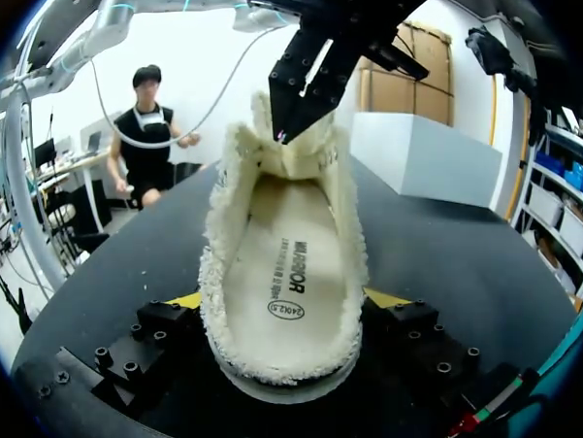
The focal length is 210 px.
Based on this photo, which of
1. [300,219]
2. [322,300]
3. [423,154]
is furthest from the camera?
[423,154]

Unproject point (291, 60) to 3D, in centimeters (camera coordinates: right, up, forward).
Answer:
(0.0, 9.2, 9.4)

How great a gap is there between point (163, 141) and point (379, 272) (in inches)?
50.44

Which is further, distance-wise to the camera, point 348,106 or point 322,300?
point 348,106

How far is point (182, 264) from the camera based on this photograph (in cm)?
14.9

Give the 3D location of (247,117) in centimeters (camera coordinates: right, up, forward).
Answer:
(-32.5, 75.5, 138.6)

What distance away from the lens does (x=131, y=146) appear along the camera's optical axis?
33.67 inches

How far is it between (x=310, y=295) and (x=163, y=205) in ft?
0.790

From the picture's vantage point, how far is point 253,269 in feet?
0.381

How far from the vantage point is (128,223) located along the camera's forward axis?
7.74 inches

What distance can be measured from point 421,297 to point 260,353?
0.124 m

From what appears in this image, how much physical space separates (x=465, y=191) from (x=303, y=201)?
374 millimetres

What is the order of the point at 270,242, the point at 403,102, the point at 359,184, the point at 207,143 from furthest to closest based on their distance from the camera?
the point at 207,143
the point at 403,102
the point at 359,184
the point at 270,242

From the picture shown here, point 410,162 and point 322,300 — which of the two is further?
point 410,162

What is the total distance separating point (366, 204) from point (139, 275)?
0.279 m

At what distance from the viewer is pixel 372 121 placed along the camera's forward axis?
439 millimetres

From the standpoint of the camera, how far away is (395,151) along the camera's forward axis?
33.1 cm

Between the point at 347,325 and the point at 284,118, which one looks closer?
the point at 347,325

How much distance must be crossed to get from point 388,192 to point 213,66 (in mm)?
1578

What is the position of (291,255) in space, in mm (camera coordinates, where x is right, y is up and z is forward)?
(0, -24, 131)

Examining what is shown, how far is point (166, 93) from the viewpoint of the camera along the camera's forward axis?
49.14 inches

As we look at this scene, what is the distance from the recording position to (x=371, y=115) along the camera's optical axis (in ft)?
1.450

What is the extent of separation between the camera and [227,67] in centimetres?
116.8
